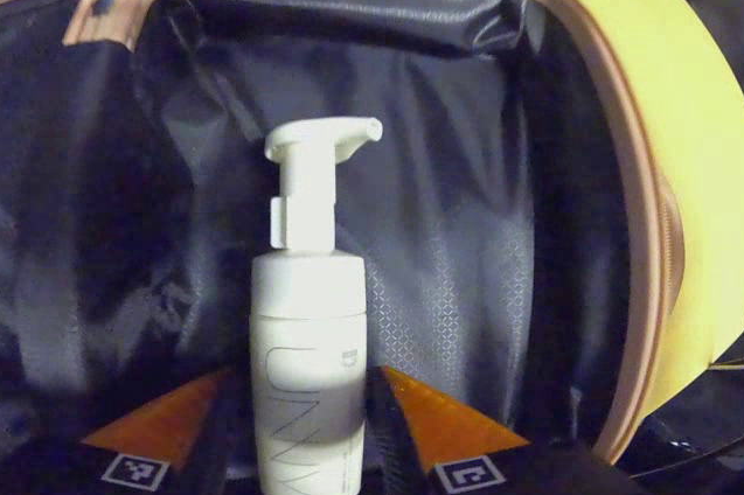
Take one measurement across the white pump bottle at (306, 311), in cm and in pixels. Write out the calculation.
Real span ≈ 3.6 cm
Endpoints: (251, 308), (365, 315)
Span in the image = √((365 − 251)² + (315 − 308)²) = 114 px
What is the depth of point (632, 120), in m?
0.12
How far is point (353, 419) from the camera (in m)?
0.11
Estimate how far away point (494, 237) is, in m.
0.16
